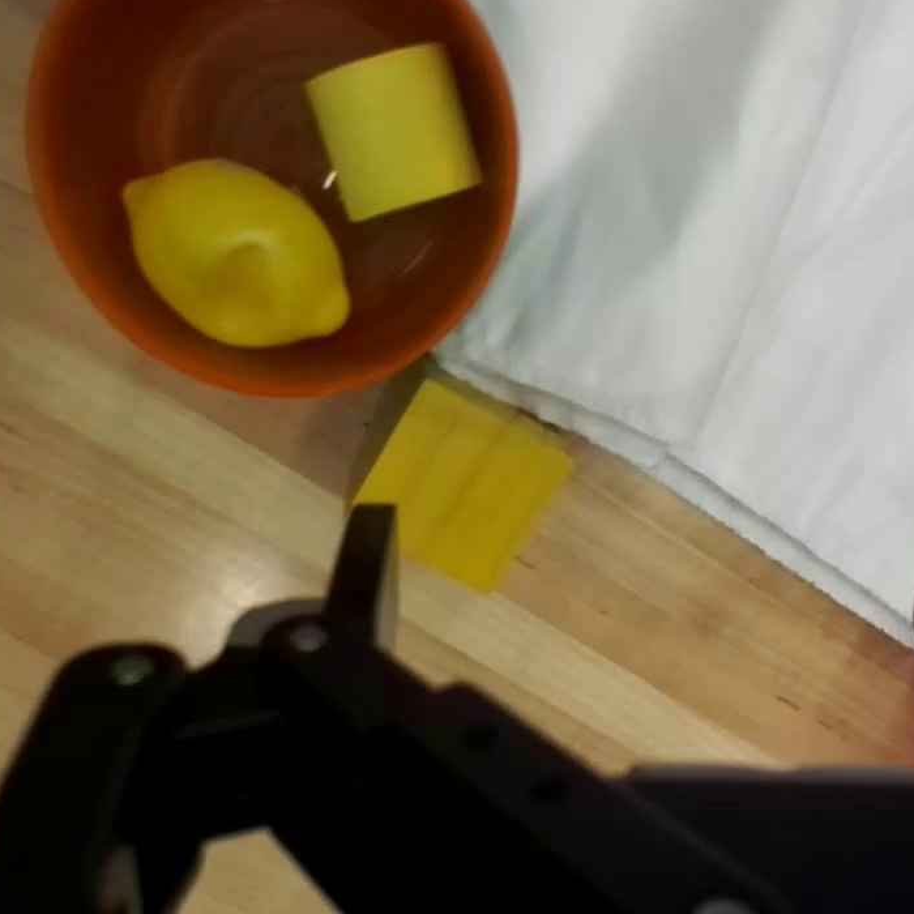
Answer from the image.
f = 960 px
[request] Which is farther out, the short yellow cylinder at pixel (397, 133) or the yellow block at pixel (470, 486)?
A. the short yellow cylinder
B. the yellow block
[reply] B
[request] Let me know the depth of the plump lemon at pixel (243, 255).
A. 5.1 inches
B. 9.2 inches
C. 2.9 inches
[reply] B
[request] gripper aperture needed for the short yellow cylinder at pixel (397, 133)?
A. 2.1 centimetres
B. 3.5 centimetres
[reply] B
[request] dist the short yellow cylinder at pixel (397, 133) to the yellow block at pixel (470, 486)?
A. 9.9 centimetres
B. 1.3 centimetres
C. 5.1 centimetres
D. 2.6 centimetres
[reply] A
